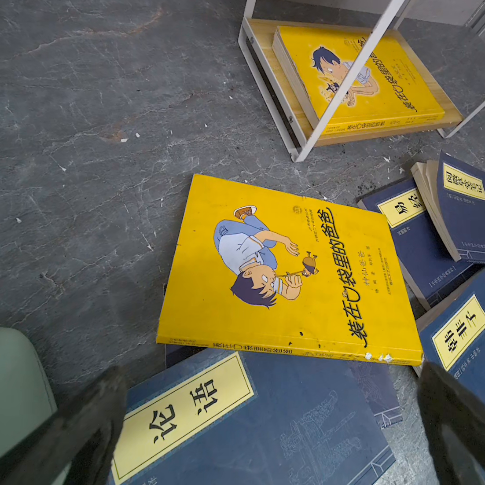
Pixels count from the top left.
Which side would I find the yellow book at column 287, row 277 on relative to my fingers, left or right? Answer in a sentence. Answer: With the gripper as reference, the yellow book at column 287, row 277 sits to the right.
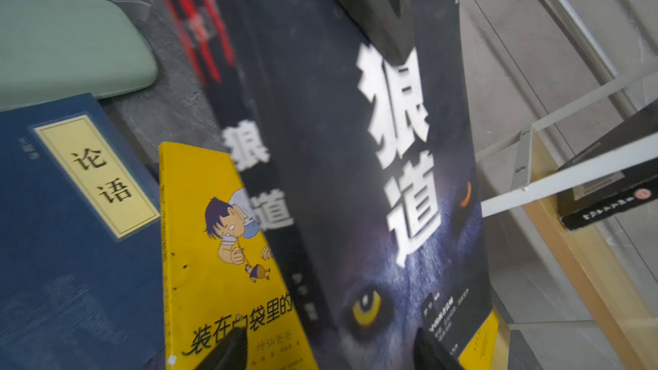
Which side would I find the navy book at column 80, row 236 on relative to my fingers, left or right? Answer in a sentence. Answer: With the gripper as reference, the navy book at column 80, row 236 sits to the left.
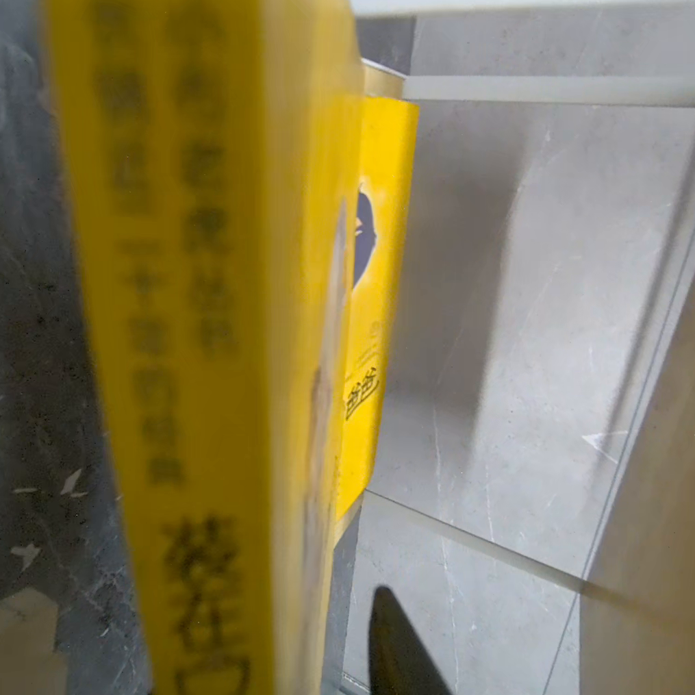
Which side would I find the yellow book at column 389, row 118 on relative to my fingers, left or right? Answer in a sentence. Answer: With the gripper as reference, the yellow book at column 389, row 118 sits to the right.
